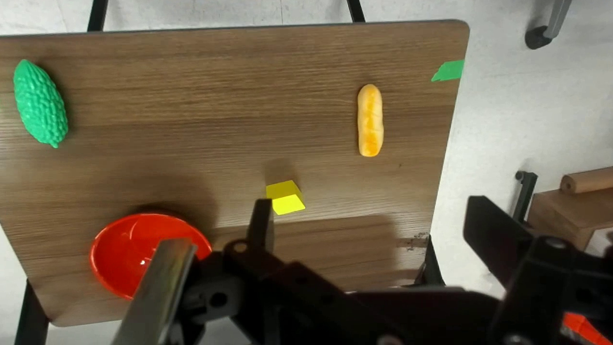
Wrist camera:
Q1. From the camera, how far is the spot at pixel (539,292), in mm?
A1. 86 millimeters

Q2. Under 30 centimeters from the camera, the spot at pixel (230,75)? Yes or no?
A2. no

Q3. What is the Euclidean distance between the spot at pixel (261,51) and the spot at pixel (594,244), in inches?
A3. 56.9 inches

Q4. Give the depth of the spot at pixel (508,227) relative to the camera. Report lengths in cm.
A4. 12.8 centimeters

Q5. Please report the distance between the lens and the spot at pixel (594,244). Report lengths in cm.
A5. 127.5 centimeters

